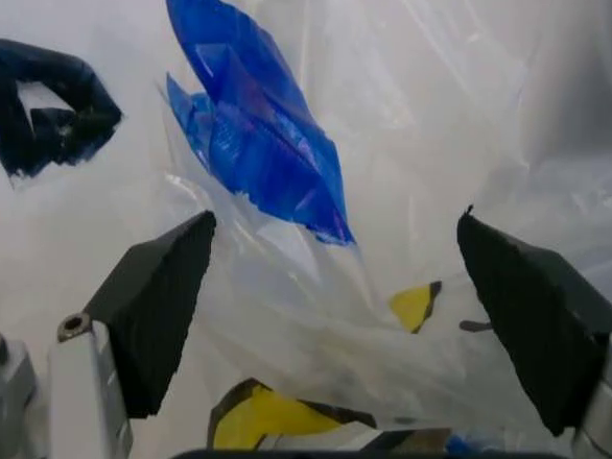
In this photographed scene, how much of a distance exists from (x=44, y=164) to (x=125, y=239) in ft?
0.170

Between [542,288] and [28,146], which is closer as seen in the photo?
[542,288]

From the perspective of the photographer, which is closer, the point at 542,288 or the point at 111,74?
the point at 542,288

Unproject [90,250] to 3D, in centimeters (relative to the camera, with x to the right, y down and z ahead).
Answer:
(-13.2, 1.0, 20.6)

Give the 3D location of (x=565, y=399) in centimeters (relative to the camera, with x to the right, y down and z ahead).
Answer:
(6.3, 3.1, 8.1)

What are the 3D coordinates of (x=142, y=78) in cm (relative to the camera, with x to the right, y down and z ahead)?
(-9.8, -6.8, 20.3)

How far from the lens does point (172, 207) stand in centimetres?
20.9

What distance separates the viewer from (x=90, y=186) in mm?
198

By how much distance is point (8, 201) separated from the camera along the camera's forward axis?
181 millimetres

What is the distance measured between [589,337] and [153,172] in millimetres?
208

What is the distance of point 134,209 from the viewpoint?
0.206 meters

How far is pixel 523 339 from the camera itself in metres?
0.096

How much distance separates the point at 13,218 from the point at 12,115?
0.141 feet

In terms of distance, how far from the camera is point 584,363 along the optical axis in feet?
0.247

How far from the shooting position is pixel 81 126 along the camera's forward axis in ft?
0.618

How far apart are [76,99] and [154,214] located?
0.200ft

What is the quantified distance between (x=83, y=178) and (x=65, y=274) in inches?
1.81

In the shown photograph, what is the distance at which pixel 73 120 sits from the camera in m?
0.185

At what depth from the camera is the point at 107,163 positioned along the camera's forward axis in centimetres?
20.0

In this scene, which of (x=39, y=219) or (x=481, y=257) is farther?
(x=39, y=219)

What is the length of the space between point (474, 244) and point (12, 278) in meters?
0.238
